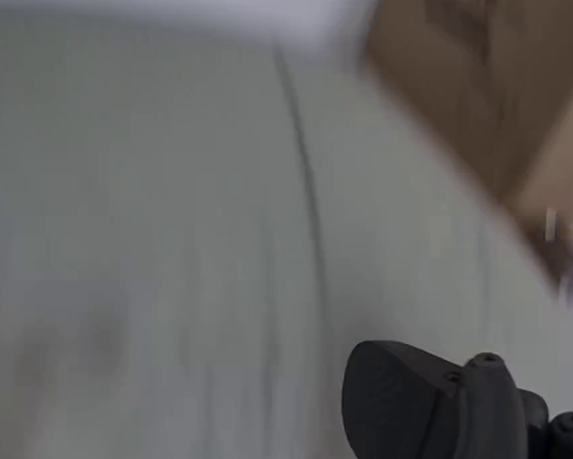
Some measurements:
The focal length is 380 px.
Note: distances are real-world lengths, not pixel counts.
Estimate the distance that separates the point at (121, 19) and the point at (427, 163). Use a full sentence.
Answer: The vector from the point at (121, 19) to the point at (427, 163) has a length of 733 millimetres.
Find the distance between the point at (167, 195) and the camera. Use a full sentence.
Answer: The point at (167, 195) appears at a camera distance of 360 millimetres.
whether the point at (110, 430) is farther from the viewer than the point at (121, 19)
(Y/N)
Answer: N
Give me the depth of the point at (23, 165). Use a full sentence.
Answer: In camera coordinates, the point at (23, 165) has a depth of 295 millimetres.
what is distance of the point at (427, 163) to the camera
Use a full sentence.
Answer: The camera is separated from the point at (427, 163) by 758 millimetres.
Work out how far the point at (103, 358) is from the camera's viewpoint. Use a full sentence.
Answer: The estimated depth of the point at (103, 358) from the camera is 224 millimetres.
Range to the point at (16, 425)? Use a full sentence.
Answer: In this image, the depth of the point at (16, 425) is roughly 166 millimetres.
Give an estimate of the distance between the point at (110, 430) and the point at (23, 165). Use a full sentence.
Answer: The distance separating the point at (110, 430) and the point at (23, 165) is roughly 258 millimetres.
